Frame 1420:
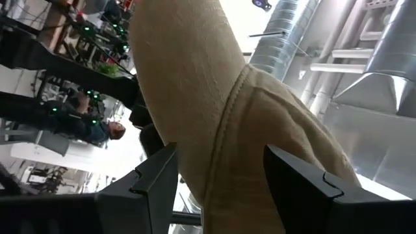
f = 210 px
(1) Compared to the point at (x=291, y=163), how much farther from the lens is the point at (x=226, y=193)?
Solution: 3.1 centimetres, approximately.
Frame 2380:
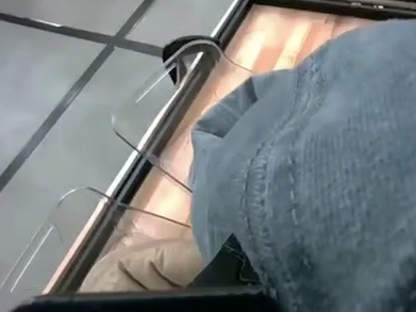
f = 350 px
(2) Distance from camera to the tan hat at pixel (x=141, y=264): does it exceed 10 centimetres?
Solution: Yes
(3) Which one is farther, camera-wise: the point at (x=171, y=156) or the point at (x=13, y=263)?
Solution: The point at (x=13, y=263), by depth.
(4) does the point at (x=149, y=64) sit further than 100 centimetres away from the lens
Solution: Yes
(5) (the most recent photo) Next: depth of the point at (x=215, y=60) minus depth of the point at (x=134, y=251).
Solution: The point at (x=215, y=60) is 23.3 centimetres farther back.
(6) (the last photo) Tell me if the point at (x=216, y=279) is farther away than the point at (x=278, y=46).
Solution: No
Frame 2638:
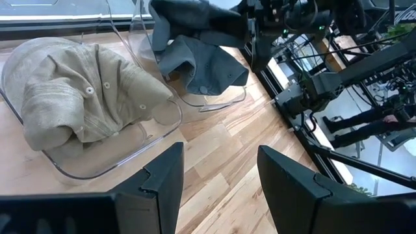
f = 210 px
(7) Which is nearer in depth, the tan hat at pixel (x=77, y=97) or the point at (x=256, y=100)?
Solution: It's the tan hat at pixel (x=77, y=97).
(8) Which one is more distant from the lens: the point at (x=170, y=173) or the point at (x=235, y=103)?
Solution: The point at (x=235, y=103) is deeper.
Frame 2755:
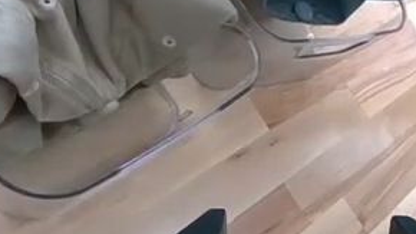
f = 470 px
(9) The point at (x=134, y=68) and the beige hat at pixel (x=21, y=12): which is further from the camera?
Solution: The point at (x=134, y=68) is further away.
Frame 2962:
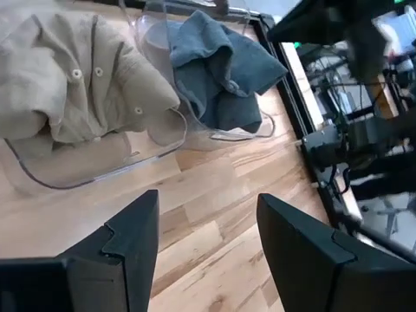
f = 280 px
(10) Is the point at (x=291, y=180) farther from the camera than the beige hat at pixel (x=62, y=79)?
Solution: Yes
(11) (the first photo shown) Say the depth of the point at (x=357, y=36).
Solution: Its depth is about 243.1 centimetres.
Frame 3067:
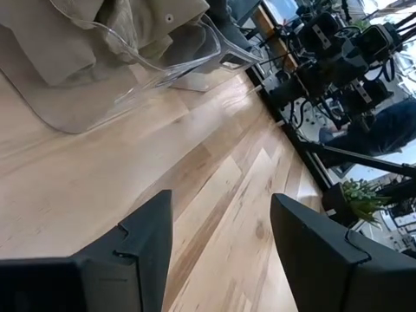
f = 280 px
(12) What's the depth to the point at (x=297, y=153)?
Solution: Looks like 76.5 centimetres.
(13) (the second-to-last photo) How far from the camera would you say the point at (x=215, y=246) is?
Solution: Looks like 43.4 centimetres.
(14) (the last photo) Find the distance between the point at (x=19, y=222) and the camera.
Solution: Roughly 17.5 centimetres.
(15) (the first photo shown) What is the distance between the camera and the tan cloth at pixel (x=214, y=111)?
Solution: Depth: 11.8 centimetres.
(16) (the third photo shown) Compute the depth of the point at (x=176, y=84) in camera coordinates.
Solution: Roughly 47.7 centimetres from the viewpoint.
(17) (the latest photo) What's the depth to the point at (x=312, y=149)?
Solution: That's 76.0 centimetres.
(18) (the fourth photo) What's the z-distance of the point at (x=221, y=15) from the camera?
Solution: About 29.0 centimetres from the camera.
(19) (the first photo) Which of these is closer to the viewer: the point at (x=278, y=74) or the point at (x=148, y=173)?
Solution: The point at (x=148, y=173) is closer to the camera.
